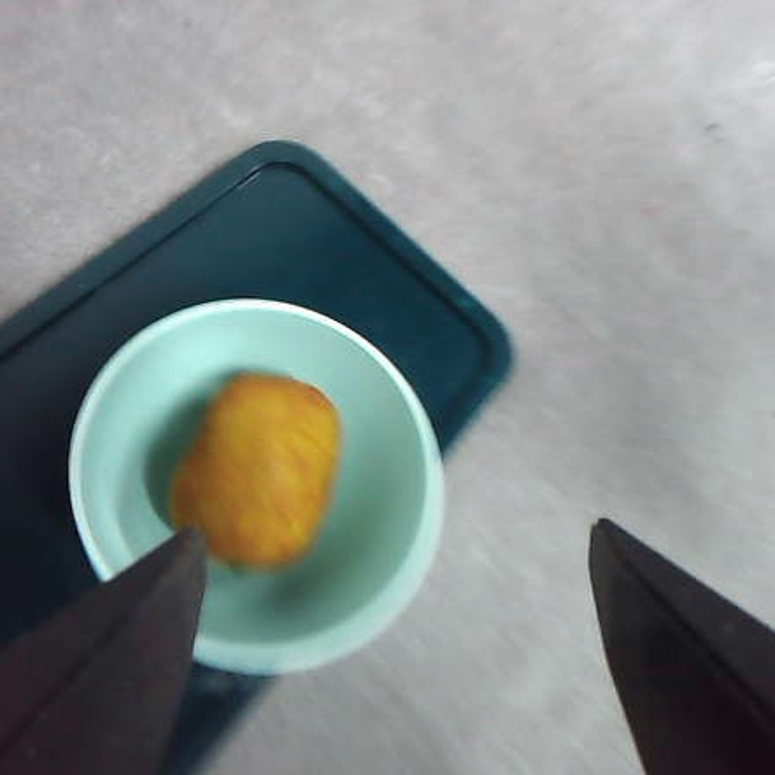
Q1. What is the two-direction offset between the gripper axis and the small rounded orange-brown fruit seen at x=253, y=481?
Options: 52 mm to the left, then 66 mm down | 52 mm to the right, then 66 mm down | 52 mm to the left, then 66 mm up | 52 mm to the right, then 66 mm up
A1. 52 mm to the left, then 66 mm down

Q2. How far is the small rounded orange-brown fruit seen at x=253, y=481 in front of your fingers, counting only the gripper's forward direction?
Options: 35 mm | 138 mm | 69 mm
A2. 138 mm

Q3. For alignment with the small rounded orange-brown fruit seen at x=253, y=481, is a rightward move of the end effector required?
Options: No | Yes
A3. No

